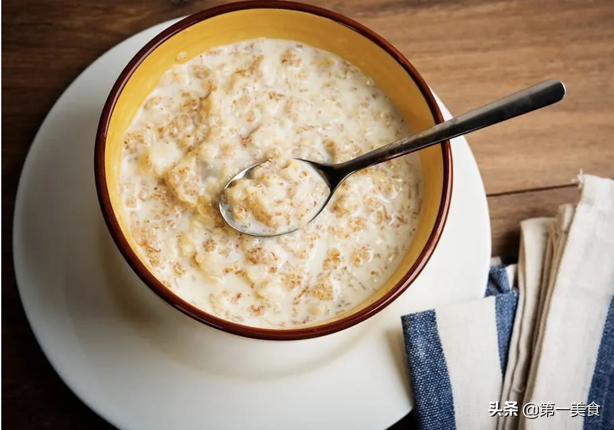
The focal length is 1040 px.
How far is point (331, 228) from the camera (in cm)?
47.0
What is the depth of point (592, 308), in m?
0.507
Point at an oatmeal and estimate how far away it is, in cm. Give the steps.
Position in the image: (249, 132)
Endpoints: (146, 100), (394, 267)
Size in pixels = sqrt((394 - 146)**2 + (267 - 100)**2) = 299 px
Actual size ~ 13.5 cm
Depth = focal length * actual size / size in pixels = 1040 * 13.5 / 299 = 47.0 cm
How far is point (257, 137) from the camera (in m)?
0.470
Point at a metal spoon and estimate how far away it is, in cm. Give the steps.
Position in the image: (418, 141)
Endpoints: (224, 217), (563, 87)
Size in pixels = sqrt((563 - 224)**2 + (217 - 87)**2) = 363 px
Actual size ~ 15.6 cm
Depth = focal length * actual size / size in pixels = 1040 * 15.6 / 363 = 44.7 cm
